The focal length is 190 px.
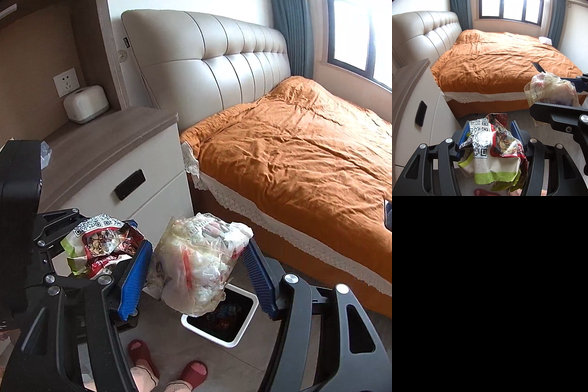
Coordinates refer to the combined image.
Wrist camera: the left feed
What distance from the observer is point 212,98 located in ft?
2.414

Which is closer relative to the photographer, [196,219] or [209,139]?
[196,219]

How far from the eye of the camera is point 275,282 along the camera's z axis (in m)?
0.072

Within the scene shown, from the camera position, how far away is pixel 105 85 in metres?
0.426

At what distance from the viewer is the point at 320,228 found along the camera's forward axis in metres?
0.500

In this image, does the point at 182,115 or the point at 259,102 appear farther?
the point at 259,102

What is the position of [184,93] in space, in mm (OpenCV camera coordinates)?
(-46, -398, 638)

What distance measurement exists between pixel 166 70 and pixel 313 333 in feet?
4.347

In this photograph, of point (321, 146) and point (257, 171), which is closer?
point (257, 171)

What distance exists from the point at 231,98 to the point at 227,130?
0.198m

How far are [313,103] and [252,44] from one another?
0.588 meters

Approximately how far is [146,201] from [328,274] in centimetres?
74.3

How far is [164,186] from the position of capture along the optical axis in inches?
18.63

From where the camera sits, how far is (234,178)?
65.2 cm

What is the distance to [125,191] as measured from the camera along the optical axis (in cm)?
36.9

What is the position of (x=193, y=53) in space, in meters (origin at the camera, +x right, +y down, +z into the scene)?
(-0.013, -0.581, 0.588)

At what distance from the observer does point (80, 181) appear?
26.1 centimetres
